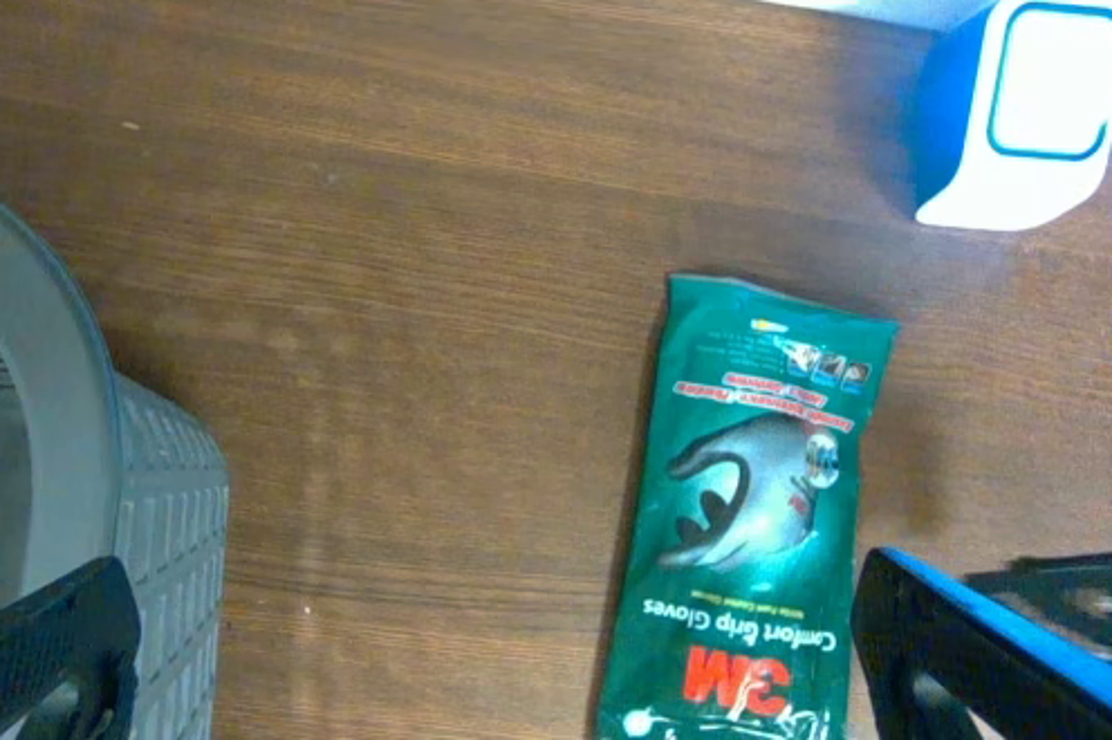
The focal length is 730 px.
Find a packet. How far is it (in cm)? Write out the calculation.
Position in the image: (729, 660)
Edges: (636, 505), (852, 534)
Size in the image = sqrt((852 - 636)^2 + (534 - 505)^2) = 218 px
Real size ≈ 12.7 cm
Depth = focal length * real size / size in the image = 730 * 12.7 / 218 = 42.5 cm
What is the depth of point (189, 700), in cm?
32.7
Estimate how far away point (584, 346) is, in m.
0.450
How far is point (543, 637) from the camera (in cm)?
42.2
